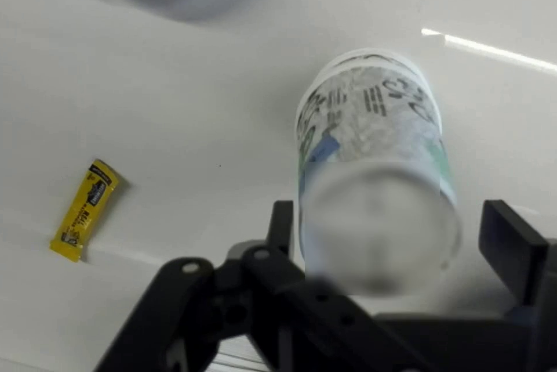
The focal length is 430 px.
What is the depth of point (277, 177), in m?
0.334
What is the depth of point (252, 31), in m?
0.289
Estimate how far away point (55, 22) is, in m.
0.303
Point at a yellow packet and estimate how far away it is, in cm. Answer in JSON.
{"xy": [86, 209], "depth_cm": 35.9}
